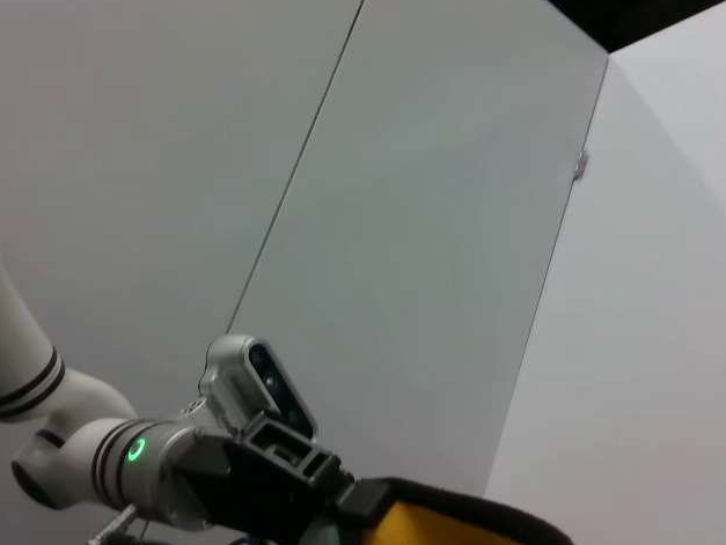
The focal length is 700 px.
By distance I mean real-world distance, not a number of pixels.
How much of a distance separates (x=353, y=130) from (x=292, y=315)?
0.783ft

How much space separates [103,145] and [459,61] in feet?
1.57

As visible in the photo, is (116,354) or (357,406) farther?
(357,406)

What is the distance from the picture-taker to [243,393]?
1.390 feet

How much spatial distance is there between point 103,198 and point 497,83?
55.1cm

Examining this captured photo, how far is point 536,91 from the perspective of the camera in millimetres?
1008

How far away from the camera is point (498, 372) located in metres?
0.93

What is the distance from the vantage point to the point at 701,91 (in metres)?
0.91

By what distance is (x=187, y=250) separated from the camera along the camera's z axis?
735mm

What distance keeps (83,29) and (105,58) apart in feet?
0.11

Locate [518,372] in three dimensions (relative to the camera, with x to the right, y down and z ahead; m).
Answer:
(0.208, 0.134, 0.942)

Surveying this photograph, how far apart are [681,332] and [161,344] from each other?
0.56m

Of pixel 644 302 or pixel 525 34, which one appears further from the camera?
pixel 525 34

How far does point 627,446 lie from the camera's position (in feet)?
2.51

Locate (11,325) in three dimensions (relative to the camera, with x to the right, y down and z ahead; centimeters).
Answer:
(-21.9, 3.3, 44.2)

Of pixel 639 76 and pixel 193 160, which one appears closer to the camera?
pixel 193 160

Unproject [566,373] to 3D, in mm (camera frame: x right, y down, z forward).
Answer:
(255, 126, 878)

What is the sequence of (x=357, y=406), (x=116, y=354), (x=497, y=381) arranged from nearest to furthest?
(x=116, y=354)
(x=357, y=406)
(x=497, y=381)

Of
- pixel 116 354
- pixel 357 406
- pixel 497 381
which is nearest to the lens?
pixel 116 354

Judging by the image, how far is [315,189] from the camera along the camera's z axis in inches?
32.09

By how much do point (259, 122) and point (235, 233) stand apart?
131 mm

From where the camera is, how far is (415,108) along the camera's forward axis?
2.942 feet

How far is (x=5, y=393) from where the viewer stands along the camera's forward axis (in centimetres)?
44.0
